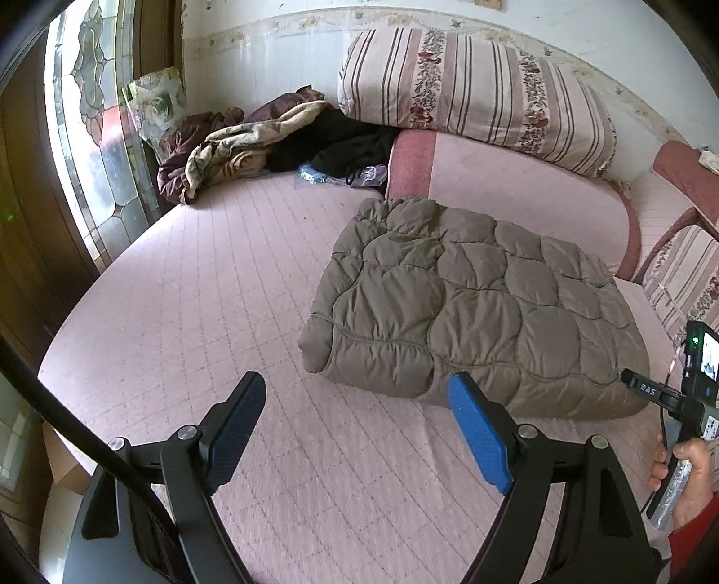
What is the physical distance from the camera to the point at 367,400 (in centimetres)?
29.4

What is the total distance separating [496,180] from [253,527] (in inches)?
29.87

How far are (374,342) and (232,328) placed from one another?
0.710ft

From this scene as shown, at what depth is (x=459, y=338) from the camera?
0.815 feet

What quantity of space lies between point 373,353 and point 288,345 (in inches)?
5.57

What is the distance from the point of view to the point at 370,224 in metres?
0.40

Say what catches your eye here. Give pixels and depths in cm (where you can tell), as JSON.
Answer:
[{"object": "olive-green quilted puffer jacket", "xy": [477, 300], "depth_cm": 28.2}, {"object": "stained-glass window", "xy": [95, 134]}, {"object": "striped floral bolster", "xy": [472, 90], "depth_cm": 46.9}, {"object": "pink quilted bed", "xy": [202, 292], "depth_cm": 39.9}]

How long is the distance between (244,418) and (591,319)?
425mm

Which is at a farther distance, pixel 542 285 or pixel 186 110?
pixel 186 110

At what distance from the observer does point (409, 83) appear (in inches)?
19.39

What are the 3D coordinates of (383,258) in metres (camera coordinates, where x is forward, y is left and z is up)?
(0.336, -0.031, 0.052)

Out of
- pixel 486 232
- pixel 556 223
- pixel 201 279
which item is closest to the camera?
pixel 486 232

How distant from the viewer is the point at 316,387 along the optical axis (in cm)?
30.4

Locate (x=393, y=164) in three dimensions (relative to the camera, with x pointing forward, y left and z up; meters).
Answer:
(0.636, -0.092, 0.347)

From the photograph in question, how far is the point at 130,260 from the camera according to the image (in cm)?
45.2

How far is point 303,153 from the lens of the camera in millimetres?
693

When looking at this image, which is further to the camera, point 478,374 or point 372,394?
point 372,394

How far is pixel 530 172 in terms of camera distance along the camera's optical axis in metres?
0.53
